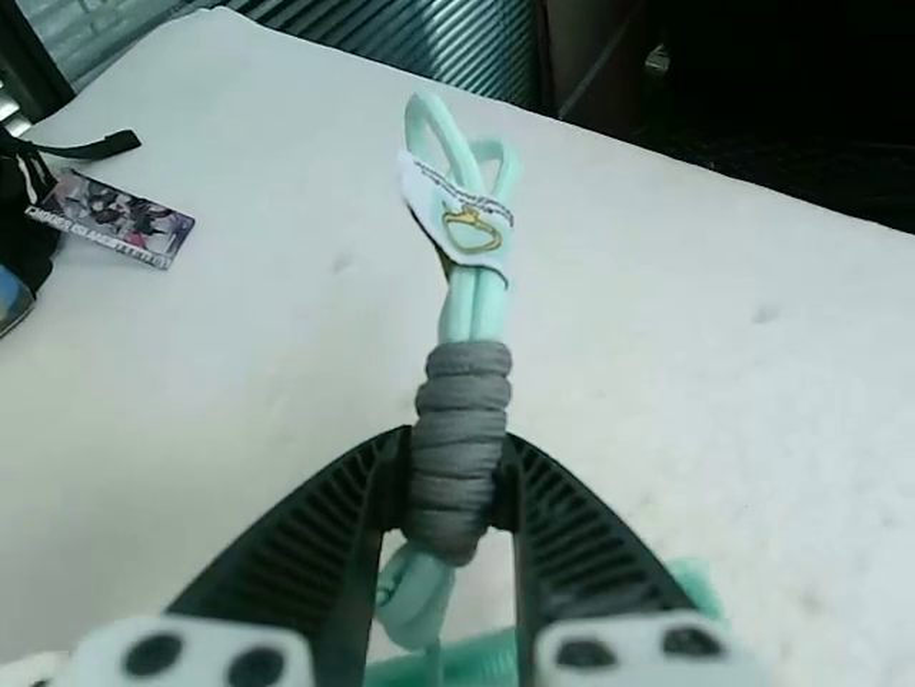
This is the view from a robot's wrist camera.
**Question:** open gripper how much for the small printed card at (132, 225)?
Options: 1.0 inches | 1.6 inches
**Answer:** 1.6 inches

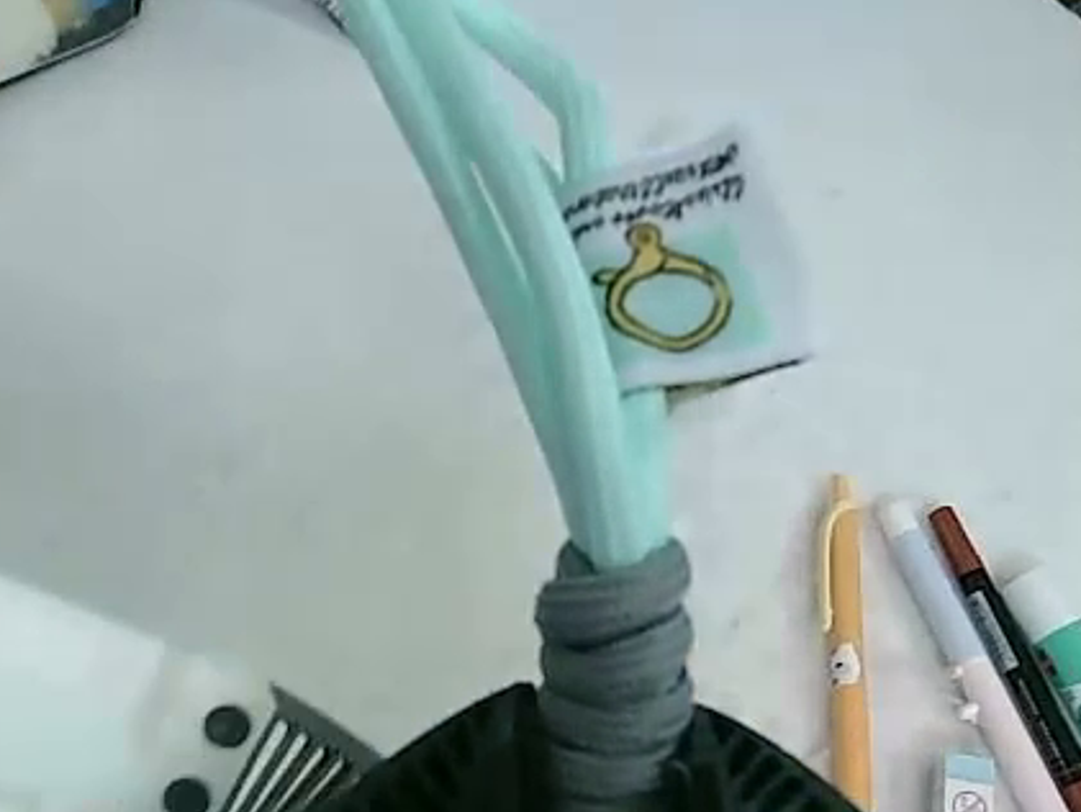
**Question:** open gripper how much for the white tag at (681, 237)?
Options: 0.8 inches | 0.4 inches
**Answer:** 0.8 inches

